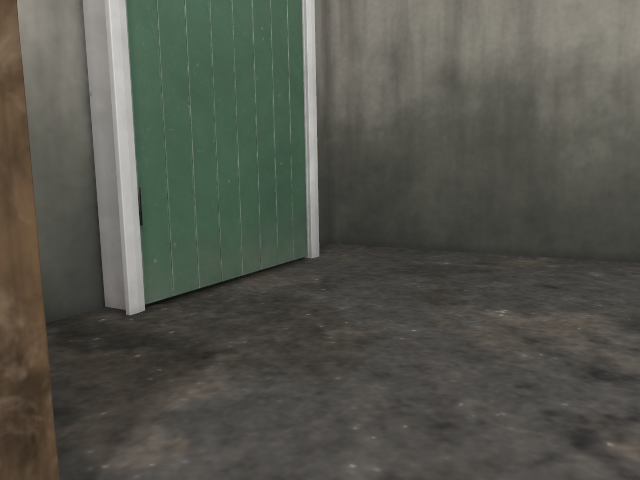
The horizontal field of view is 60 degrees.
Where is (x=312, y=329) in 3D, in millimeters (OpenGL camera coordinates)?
(-16, -187, -1148)

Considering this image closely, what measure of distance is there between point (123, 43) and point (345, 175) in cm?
121.2

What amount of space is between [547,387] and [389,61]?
1600mm

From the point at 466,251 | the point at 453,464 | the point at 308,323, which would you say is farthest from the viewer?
the point at 466,251

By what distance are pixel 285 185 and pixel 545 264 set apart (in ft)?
2.958

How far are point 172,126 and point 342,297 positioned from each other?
2.014ft

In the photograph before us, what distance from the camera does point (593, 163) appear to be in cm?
183.9

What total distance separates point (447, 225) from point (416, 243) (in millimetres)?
146

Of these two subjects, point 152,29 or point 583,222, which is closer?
point 152,29

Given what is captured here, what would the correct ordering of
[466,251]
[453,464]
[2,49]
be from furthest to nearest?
[466,251] > [453,464] > [2,49]

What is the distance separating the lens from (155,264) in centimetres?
136.7

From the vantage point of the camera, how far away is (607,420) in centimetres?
72.5

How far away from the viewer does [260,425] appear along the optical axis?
2.392 feet

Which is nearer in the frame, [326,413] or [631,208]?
[326,413]

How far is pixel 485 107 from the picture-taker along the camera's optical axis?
6.518ft

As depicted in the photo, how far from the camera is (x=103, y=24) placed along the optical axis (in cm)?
124.4

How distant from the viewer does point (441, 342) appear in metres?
1.050

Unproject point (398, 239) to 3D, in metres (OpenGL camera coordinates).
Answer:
(0.317, 0.002, -2.218)

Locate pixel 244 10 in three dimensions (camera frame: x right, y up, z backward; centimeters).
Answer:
(-22.3, 67.7, -162.1)

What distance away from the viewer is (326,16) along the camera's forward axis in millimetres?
2248

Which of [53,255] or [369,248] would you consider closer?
[53,255]

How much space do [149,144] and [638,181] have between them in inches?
59.61

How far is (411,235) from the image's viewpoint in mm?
2189
